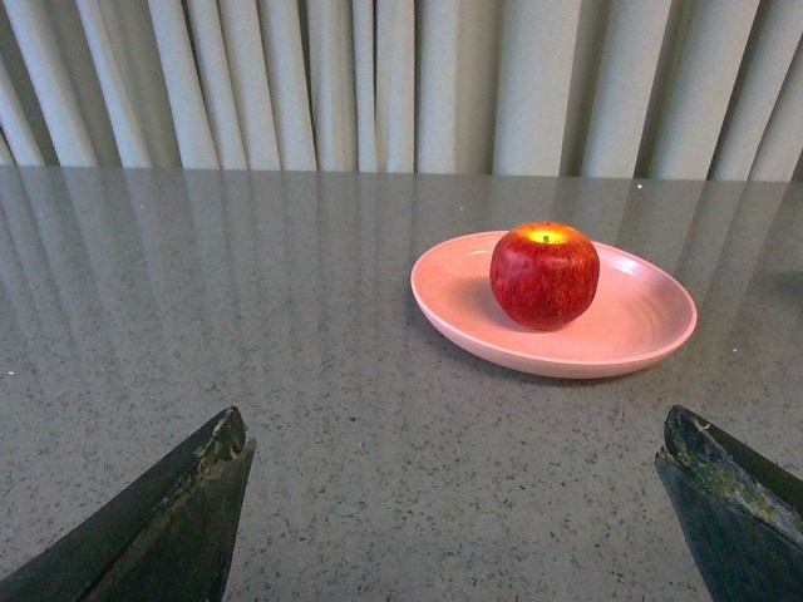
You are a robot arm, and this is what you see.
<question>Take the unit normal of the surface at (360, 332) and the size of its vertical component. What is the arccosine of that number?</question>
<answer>0°</answer>
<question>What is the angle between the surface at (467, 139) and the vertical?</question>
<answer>0°</answer>
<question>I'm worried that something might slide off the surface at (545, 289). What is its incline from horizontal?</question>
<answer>90°</answer>
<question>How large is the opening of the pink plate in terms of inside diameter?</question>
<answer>18.1 cm</answer>
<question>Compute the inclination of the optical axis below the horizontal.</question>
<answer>28°</answer>
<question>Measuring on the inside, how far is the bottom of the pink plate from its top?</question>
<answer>2.5 cm</answer>
